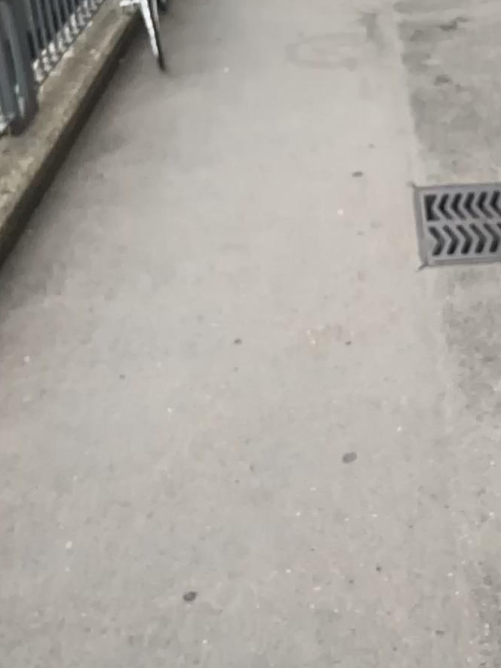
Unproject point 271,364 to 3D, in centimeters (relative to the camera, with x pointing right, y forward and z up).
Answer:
(5, 296, -7)

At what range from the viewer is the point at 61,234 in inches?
147

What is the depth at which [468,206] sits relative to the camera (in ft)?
12.0

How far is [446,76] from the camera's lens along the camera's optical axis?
474 cm

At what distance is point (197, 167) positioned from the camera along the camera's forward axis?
4.14 meters

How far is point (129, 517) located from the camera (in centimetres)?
249

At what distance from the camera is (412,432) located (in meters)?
2.65

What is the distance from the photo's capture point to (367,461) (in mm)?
2576

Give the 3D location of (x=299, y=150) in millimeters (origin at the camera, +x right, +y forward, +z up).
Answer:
(168, 4209, 641)

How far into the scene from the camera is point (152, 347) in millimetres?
3081

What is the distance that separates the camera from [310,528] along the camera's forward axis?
2397mm

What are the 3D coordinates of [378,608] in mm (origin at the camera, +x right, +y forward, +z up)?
(226, 2179, -479)
